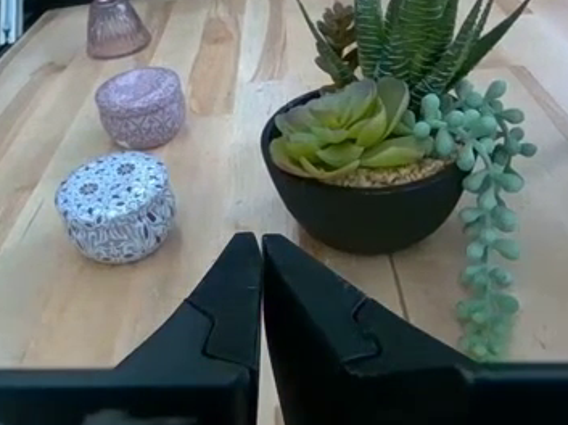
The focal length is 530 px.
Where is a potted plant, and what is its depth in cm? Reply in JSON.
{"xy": [395, 137], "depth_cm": 22.7}
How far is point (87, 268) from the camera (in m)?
0.288
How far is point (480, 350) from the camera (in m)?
0.207
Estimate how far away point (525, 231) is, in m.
0.262
